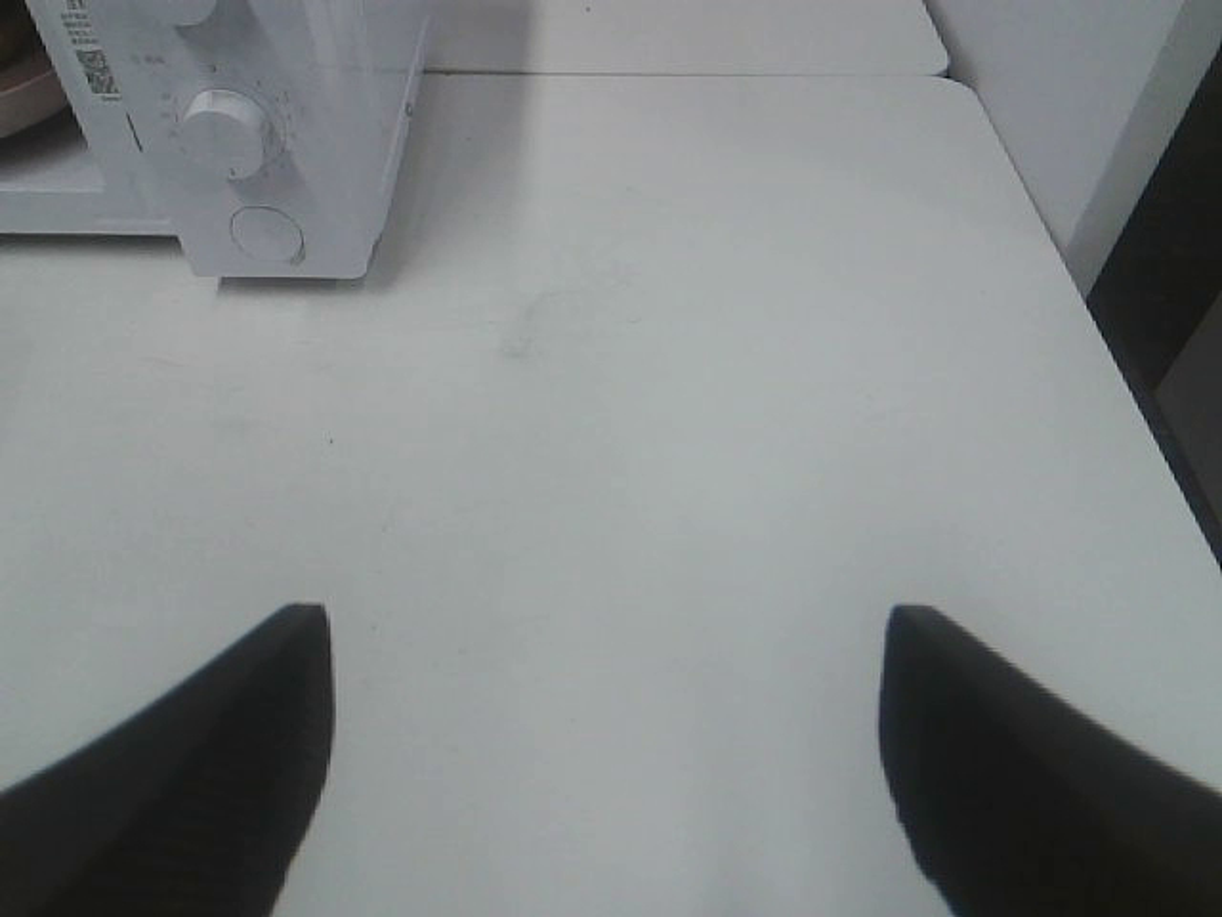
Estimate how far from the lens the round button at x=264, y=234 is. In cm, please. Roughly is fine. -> 49 centimeters
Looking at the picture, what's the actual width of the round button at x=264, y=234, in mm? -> 35 millimeters
